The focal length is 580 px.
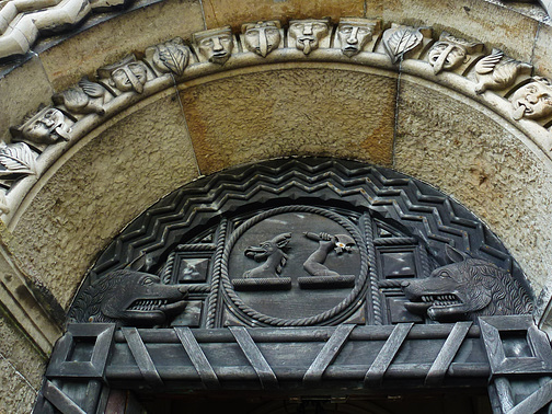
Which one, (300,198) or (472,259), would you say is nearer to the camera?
(472,259)

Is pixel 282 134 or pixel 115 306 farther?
pixel 282 134

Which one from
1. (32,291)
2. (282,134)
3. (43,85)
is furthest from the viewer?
(282,134)

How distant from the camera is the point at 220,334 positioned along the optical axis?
2.27 m

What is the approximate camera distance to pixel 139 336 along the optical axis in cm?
228

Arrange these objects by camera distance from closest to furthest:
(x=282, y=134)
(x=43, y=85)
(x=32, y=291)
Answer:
(x=32, y=291), (x=43, y=85), (x=282, y=134)

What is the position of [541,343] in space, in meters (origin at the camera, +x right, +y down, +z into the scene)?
(0.96, 0.49, 2.08)

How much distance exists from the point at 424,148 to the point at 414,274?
0.69m

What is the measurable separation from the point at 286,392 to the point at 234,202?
3.63 ft

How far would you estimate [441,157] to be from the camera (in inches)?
112

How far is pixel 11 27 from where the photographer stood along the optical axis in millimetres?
2586

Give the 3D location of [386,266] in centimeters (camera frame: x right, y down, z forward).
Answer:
(50, 27, 264)

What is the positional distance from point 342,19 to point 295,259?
127cm

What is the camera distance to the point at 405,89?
2.80 metres

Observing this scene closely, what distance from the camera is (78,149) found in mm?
2613

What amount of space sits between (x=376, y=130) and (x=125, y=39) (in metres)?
1.34

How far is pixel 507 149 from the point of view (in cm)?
247

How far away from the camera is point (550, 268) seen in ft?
7.31

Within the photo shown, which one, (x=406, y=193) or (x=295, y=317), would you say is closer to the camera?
(x=295, y=317)

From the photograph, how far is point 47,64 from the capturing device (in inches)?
105

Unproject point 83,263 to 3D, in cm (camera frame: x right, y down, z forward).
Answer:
(-88, 26, 271)

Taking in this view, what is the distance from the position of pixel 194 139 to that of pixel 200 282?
813mm

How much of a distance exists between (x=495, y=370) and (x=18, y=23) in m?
2.42
